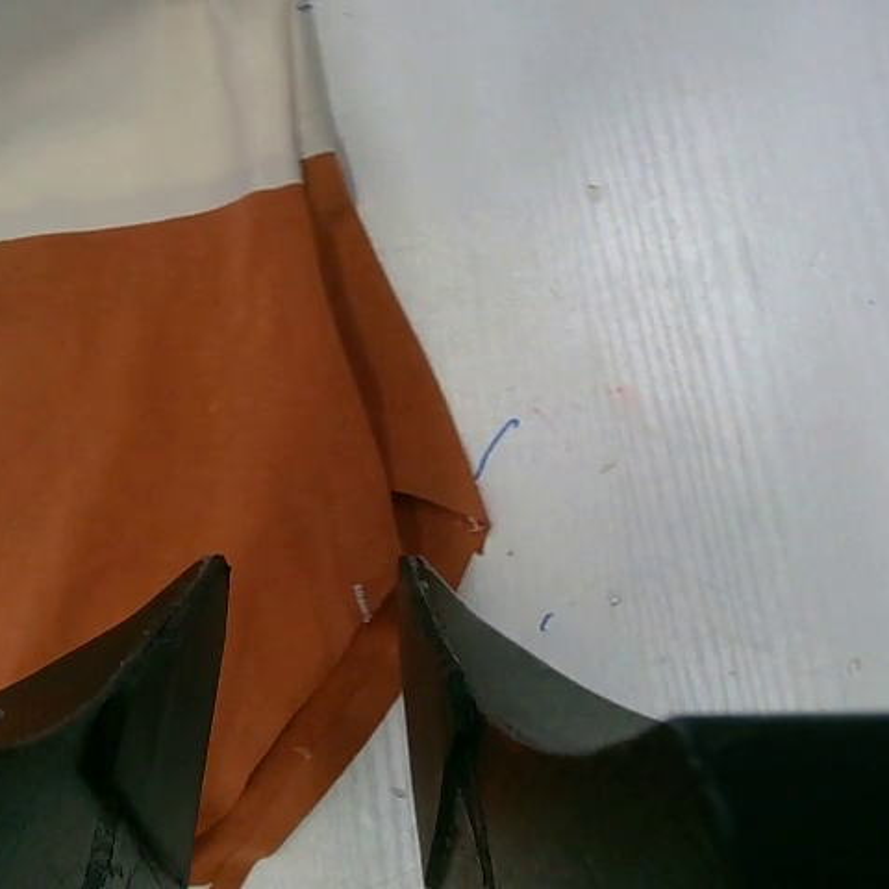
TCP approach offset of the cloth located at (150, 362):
2.8 in
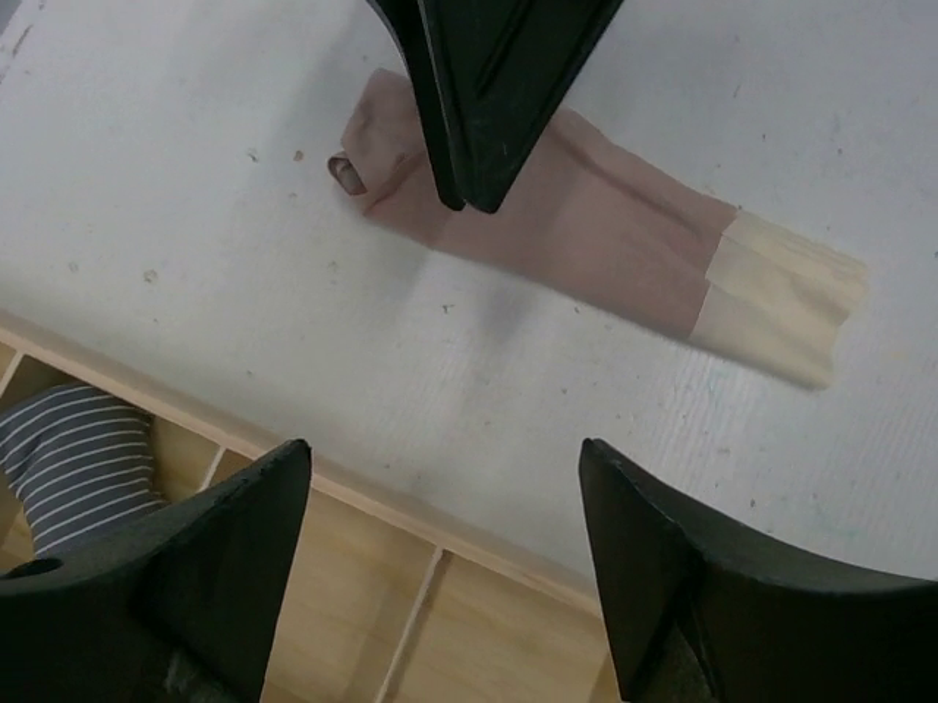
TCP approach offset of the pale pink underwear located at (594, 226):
7.1 in
